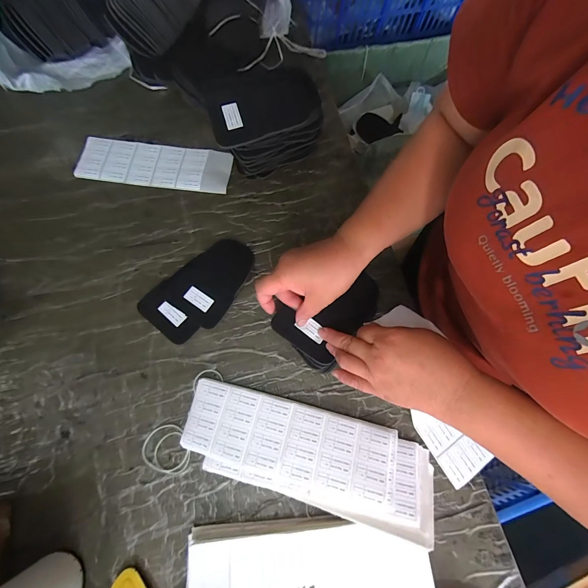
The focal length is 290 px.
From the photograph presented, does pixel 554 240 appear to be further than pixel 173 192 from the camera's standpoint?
No

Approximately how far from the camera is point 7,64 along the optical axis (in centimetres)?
48.9

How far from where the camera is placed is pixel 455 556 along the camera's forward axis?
336 millimetres

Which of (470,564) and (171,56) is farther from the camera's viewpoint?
(171,56)

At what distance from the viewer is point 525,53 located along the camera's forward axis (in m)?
0.187

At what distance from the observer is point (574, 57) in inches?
6.23

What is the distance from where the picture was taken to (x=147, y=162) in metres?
0.492

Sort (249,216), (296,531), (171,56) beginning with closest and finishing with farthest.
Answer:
1. (296,531)
2. (249,216)
3. (171,56)

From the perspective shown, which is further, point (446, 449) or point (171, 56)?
point (171, 56)

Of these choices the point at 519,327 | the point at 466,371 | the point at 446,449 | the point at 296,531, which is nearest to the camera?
the point at 519,327

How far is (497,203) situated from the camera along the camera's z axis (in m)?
0.207

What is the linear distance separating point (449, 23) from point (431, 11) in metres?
0.078

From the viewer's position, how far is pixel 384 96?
31.33 inches

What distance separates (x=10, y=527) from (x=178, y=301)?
30.9 cm

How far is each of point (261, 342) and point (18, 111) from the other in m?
0.552

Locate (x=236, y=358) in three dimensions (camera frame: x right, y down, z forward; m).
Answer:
(-0.080, 0.089, 0.403)

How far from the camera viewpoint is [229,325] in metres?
0.417

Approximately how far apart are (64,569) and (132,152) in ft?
1.851

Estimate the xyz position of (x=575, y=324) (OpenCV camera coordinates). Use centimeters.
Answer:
(17.1, 1.8, 17.7)

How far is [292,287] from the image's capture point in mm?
319

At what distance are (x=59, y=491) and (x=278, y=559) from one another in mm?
271

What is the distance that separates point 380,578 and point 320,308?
0.965 feet

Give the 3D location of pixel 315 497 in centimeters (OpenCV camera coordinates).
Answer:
(2.5, 23.3, 33.3)
